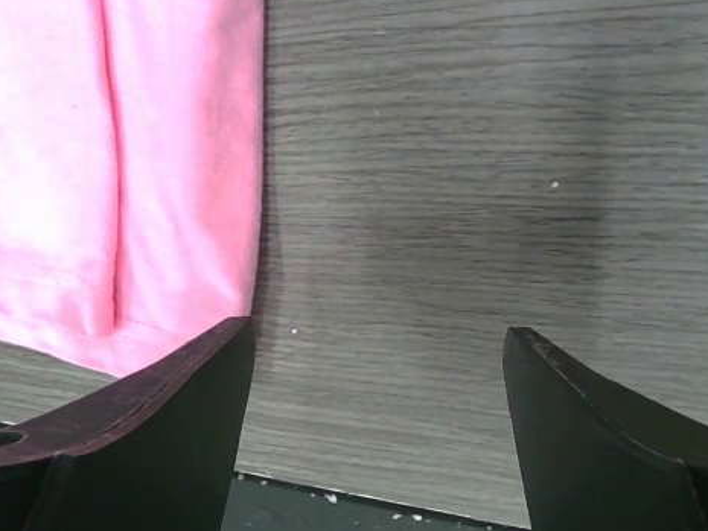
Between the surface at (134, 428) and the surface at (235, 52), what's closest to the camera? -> Of the two, the surface at (134, 428) and the surface at (235, 52), the one nearest the camera is the surface at (134, 428).
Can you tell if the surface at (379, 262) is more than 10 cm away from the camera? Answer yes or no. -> Yes.
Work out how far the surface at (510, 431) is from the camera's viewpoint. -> From the viewpoint of this photo, the surface at (510, 431) is 17.6 cm away.
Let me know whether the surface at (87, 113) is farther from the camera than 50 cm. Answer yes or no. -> No.
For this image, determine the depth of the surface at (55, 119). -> The surface at (55, 119) sits 20.6 cm from the camera.
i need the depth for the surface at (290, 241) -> Relative to the camera, the surface at (290, 241) sits at a depth of 18.9 cm.
